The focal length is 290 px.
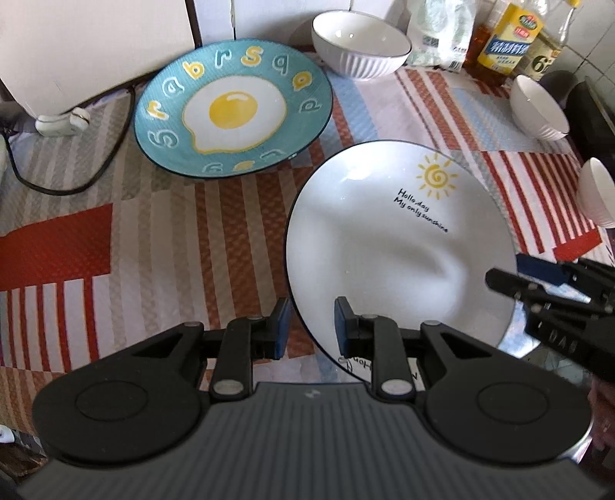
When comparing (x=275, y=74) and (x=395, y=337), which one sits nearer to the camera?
(x=395, y=337)

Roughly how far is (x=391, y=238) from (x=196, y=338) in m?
0.161

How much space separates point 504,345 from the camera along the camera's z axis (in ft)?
0.730

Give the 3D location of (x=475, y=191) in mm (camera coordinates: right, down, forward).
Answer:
(141, -39, 212)

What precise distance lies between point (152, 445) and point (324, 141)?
0.273m

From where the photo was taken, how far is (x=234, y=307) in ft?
0.698

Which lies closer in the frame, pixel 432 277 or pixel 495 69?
pixel 432 277

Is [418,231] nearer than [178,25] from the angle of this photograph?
Yes

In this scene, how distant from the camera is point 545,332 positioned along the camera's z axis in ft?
0.384

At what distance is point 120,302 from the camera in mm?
201

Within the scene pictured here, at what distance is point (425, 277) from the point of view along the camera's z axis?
0.653ft

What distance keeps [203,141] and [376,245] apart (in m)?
0.186

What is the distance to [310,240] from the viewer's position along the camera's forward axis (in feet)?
0.597

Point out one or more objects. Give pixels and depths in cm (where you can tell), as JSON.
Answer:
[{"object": "blue fried-egg plate", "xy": [231, 108], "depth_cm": 26.8}, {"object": "white appliance", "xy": [77, 39]}, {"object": "sun drawing", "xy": [437, 176], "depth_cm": 22.1}, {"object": "black cable", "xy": [77, 189]}]

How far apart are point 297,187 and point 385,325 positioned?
0.593ft

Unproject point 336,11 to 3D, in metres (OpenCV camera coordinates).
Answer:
(0.035, -0.287, 0.279)

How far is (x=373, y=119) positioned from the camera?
28.8 cm

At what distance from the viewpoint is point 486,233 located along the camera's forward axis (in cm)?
20.6
